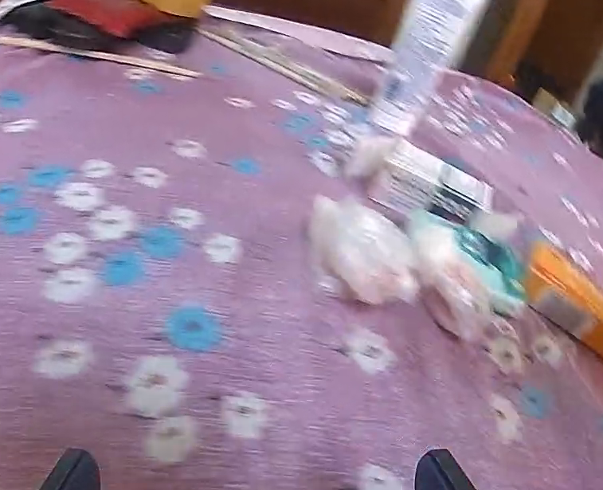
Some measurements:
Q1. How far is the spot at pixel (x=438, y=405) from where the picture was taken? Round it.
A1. Around 20 cm.

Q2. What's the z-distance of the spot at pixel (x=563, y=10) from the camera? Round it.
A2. Around 374 cm.

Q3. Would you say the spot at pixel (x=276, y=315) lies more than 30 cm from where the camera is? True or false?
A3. False.

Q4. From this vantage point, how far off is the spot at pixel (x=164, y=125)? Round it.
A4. Around 32 cm.

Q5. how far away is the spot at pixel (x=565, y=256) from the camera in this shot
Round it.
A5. Around 38 cm.

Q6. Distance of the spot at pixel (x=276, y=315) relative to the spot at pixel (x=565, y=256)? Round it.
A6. Around 29 cm.

